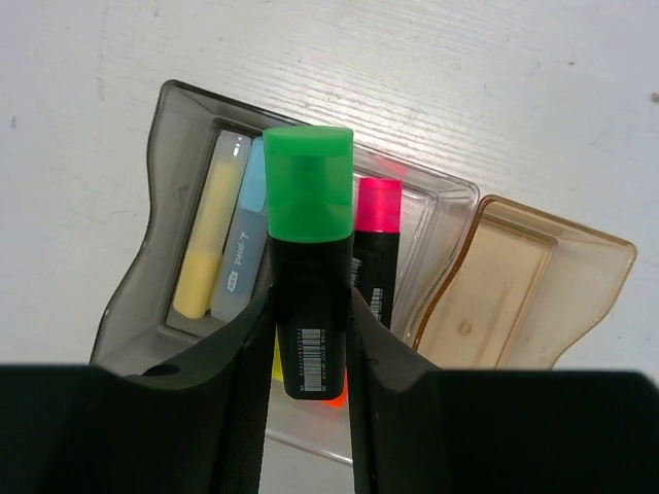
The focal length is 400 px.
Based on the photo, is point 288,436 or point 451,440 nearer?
point 451,440

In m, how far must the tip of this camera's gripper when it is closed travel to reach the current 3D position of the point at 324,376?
0.031

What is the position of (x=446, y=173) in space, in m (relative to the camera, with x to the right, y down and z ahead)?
(0.073, -0.050, 0.254)

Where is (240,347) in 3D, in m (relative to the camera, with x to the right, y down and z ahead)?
(-0.020, 0.021, 0.091)

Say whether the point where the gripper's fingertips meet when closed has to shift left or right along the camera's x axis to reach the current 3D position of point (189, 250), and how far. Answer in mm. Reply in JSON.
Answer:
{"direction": "left", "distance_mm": 81}

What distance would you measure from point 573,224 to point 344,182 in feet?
0.497

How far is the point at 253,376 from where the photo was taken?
0.307ft

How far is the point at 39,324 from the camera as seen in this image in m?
0.281

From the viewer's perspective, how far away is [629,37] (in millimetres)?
237

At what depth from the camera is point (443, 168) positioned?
0.253 meters

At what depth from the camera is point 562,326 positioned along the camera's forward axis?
264 millimetres

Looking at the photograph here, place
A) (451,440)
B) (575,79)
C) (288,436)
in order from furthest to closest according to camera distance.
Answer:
(288,436), (575,79), (451,440)

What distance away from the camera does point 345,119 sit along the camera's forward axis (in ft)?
0.826

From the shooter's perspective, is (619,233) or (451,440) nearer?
(451,440)

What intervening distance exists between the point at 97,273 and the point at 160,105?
0.460ft

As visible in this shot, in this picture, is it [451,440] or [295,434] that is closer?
[451,440]

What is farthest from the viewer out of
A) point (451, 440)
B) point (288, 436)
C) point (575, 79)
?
point (288, 436)

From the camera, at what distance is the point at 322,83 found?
250 millimetres

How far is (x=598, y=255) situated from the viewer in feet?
0.841

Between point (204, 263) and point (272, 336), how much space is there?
140 millimetres

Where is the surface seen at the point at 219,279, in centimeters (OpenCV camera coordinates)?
(-6.9, 1.6, 25.2)

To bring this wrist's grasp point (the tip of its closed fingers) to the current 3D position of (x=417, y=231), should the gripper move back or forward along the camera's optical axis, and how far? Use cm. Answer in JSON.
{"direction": "forward", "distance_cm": 11.0}

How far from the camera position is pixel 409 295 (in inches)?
10.46

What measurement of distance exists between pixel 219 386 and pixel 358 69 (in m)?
0.229

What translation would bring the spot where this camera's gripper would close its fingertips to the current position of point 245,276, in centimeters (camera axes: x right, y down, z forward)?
(-4.6, -0.2, 10.2)

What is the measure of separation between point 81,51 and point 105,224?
11.0 cm

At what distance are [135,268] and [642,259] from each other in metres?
0.313
